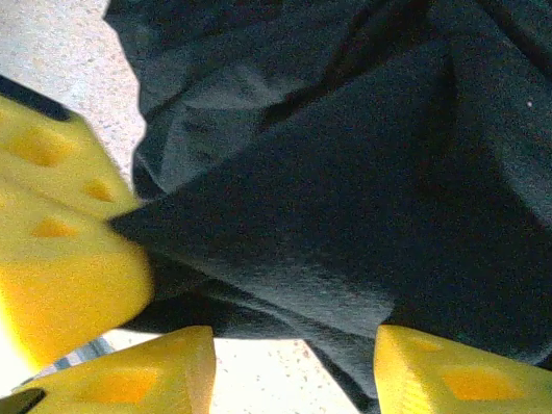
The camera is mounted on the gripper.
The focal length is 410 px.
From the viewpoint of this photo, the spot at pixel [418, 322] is 10 centimeters away.
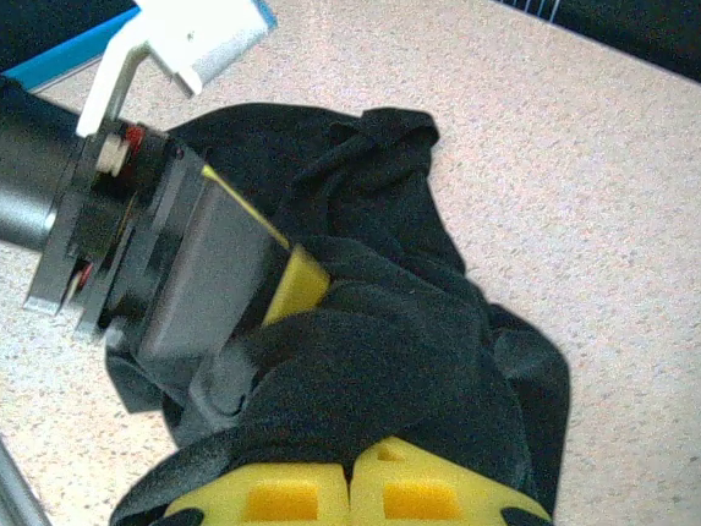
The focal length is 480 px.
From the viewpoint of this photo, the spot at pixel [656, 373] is 34 centimeters away.
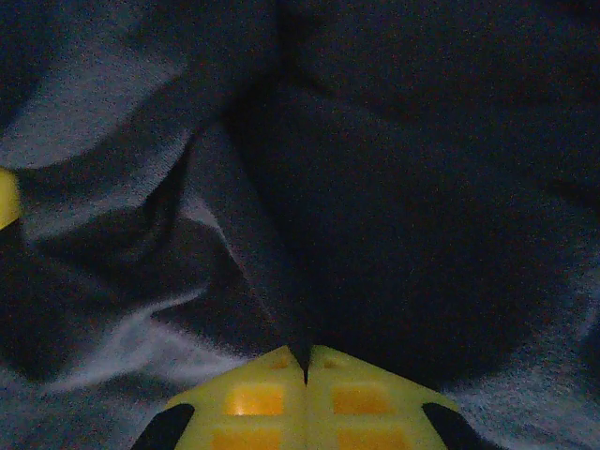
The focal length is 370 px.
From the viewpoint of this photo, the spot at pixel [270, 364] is 8 centimeters away.
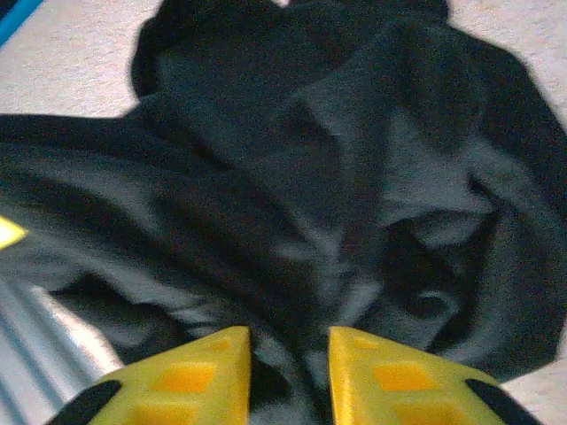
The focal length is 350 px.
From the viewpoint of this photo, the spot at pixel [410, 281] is 15 centimeters away.
